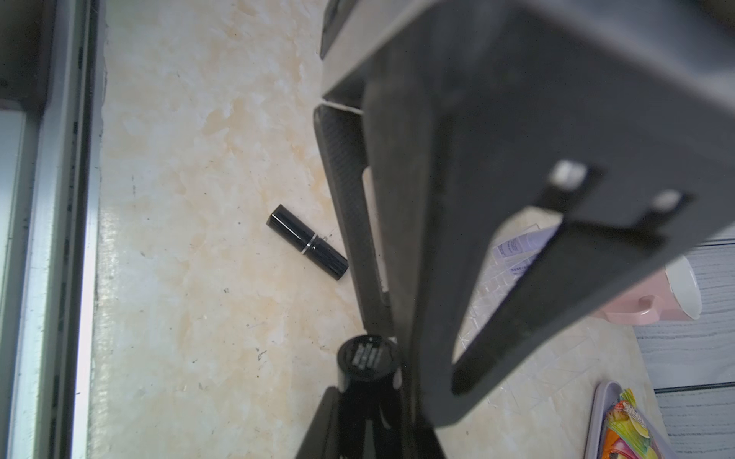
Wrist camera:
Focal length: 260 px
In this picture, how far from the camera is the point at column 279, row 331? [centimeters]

approximately 20.3 cm

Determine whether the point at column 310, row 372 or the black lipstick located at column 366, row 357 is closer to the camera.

the black lipstick located at column 366, row 357

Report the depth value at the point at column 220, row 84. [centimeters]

approximately 22.8 cm

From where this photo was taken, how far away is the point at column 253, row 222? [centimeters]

approximately 21.4 cm

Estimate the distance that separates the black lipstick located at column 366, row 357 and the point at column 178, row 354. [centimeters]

approximately 16.3 cm

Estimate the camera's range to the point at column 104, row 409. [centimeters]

approximately 15.4 cm

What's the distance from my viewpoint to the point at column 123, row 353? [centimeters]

approximately 16.3 cm

